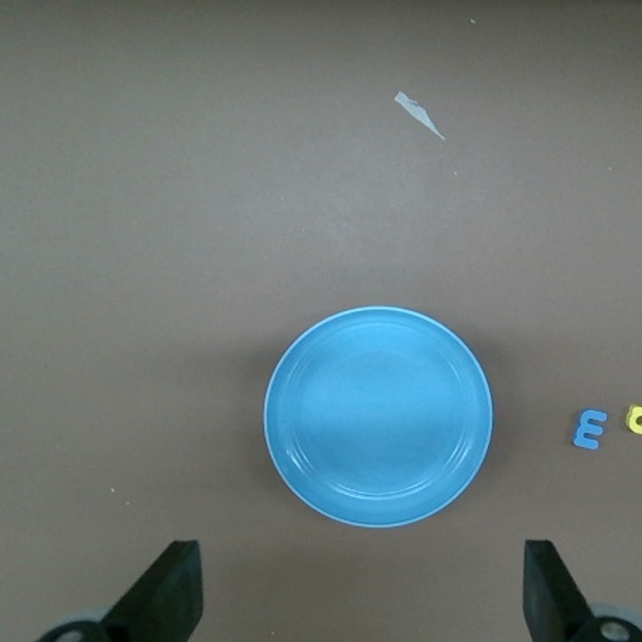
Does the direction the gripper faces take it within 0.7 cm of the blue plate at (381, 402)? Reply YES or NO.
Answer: NO
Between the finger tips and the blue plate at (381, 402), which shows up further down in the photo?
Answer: The finger tips.
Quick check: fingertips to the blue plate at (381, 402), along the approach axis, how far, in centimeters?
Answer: Approx. 32.7 cm.
